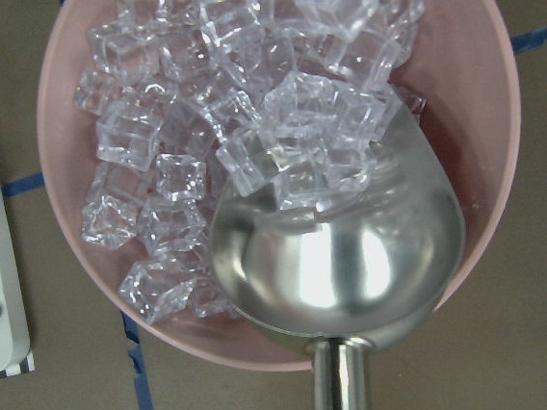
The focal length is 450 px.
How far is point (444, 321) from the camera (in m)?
0.263
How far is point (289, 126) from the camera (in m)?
0.164
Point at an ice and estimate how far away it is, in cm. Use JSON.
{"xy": [180, 173], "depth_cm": 21.9}
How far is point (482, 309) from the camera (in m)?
0.259
